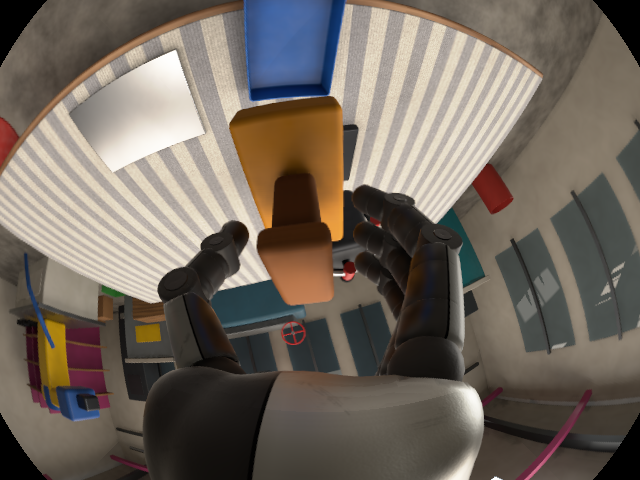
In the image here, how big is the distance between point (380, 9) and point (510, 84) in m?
0.569

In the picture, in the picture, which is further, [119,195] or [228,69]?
[119,195]

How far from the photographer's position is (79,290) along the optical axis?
1729 millimetres

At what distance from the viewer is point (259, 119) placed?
110mm

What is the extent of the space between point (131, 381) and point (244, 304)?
150.11 inches

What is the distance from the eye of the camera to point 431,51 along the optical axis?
33.8 centimetres

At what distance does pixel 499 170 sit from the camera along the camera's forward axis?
2.599 metres

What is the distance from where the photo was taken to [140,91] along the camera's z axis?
0.255 m

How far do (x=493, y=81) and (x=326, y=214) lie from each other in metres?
0.766

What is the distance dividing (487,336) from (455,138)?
5.148 m

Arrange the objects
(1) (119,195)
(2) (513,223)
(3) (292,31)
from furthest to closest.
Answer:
(2) (513,223) > (1) (119,195) > (3) (292,31)

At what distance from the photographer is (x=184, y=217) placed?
66.2 cm

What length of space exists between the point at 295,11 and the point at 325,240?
0.431 m

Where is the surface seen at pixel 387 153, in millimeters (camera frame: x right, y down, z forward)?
(223, -286, 664)

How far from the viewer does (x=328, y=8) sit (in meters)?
0.237

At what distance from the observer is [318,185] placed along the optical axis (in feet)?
0.507

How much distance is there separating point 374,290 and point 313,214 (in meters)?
4.729

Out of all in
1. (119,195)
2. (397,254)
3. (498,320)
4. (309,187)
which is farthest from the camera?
(498,320)

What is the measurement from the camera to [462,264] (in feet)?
9.278

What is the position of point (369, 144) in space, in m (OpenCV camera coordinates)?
(0.150, -0.290, 0.610)

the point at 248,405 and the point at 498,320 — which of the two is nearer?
the point at 248,405

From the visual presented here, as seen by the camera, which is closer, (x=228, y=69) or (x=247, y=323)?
(x=228, y=69)

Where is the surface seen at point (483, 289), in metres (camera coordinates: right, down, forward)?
(3.539, 1.072, 3.742)
